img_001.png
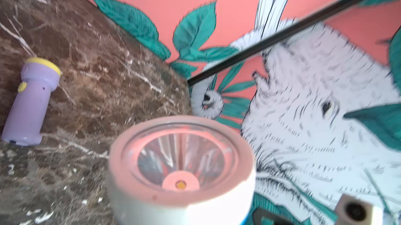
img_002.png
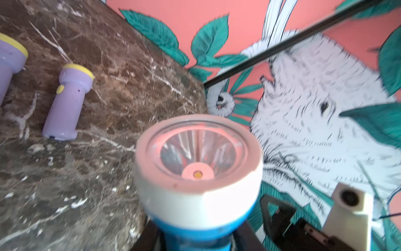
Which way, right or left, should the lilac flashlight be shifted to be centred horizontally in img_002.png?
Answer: right
